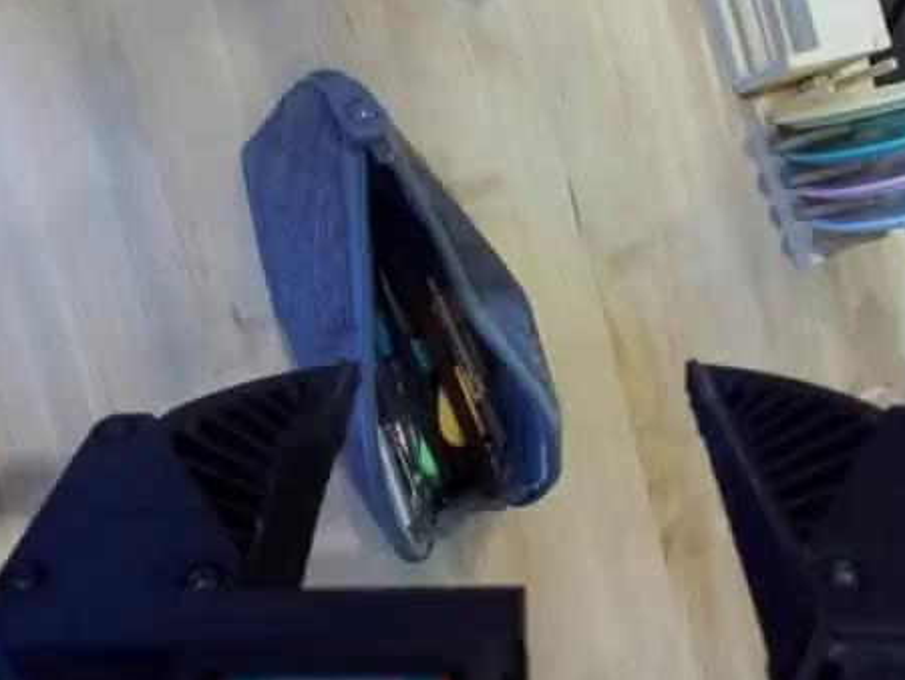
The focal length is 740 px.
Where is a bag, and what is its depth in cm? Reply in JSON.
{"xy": [397, 294], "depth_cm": 38.0}
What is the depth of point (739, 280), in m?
0.521
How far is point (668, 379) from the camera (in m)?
0.486
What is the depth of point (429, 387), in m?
0.383
